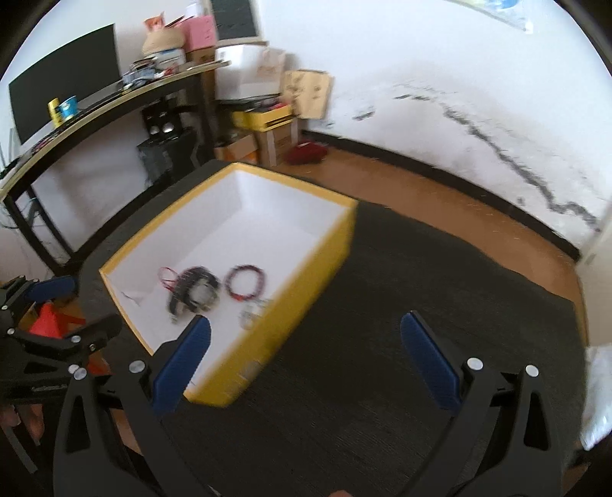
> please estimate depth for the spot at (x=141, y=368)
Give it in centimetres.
Estimated at 6.1 cm.
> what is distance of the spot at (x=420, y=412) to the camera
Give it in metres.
Around 0.222 m.
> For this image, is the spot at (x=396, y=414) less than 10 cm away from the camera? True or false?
False
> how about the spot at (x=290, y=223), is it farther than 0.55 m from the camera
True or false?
False
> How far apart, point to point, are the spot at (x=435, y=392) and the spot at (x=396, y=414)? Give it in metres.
Looks like 0.226 m.
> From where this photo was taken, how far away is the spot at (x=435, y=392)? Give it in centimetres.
Roughly 6.9 cm from the viewpoint.
